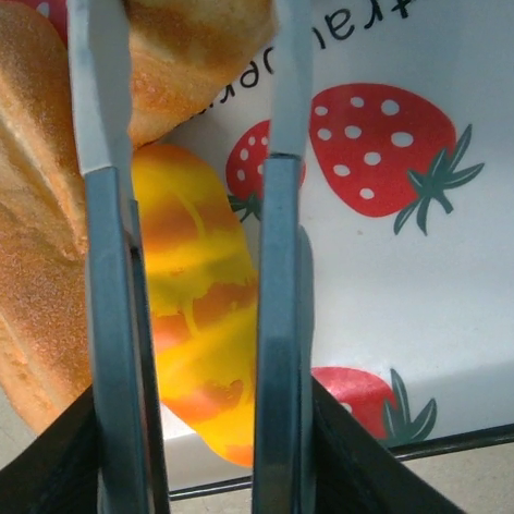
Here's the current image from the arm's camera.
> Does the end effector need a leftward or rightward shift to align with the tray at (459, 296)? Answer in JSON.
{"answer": "right"}
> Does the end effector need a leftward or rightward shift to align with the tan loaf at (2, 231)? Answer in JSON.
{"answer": "left"}
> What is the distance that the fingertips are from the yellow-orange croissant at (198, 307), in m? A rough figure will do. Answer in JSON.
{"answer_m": 0.05}
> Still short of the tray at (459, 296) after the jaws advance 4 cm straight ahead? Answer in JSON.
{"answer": true}
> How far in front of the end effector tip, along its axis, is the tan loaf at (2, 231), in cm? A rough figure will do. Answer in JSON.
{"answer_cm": 7}
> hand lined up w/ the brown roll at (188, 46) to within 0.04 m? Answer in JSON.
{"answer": false}
